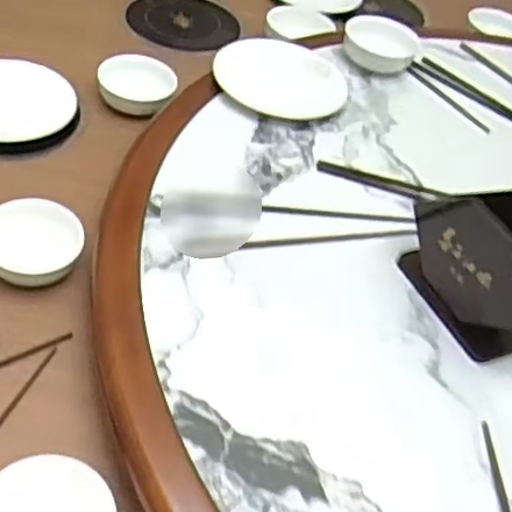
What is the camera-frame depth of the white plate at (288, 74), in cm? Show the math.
Opposite edges: (212, 62), (348, 97)
True size across the line of sight ~ 19.4 cm
Apparent size = sqrt((348 - 212)**2 + (97 - 62)**2) = 140 px
Focal length ~ 720 px
Depth = focal length * true size / apparent size = 720 * 19.4 / 140 = 99.8 cm
